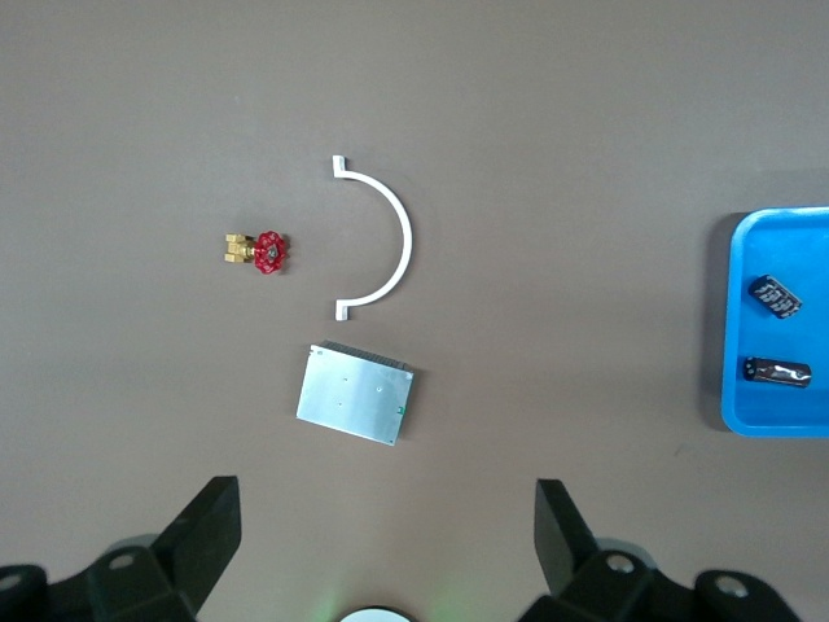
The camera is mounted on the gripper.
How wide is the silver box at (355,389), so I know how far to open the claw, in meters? 0.130m
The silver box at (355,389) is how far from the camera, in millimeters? 618mm
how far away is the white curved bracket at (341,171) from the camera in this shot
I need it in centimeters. 59.6cm
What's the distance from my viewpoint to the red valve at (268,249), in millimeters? 605mm
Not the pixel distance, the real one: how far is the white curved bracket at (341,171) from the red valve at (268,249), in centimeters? 12.8cm
